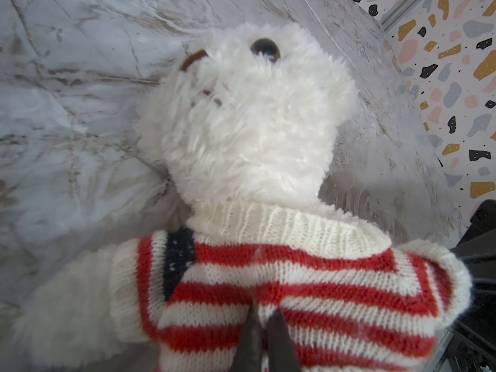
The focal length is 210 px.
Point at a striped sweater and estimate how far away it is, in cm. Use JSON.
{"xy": [366, 298], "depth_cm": 8.7}
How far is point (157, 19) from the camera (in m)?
0.196
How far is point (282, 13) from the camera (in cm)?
32.8
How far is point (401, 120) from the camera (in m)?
0.489
